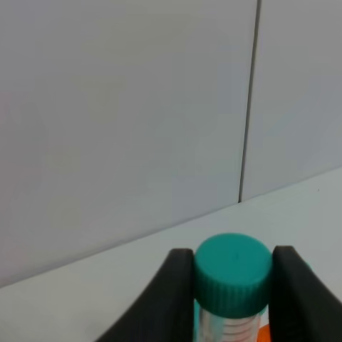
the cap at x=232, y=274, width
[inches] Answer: The cap at x=232, y=274: about 0.7 in.
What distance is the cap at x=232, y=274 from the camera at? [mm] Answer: Its depth is about 107 mm.
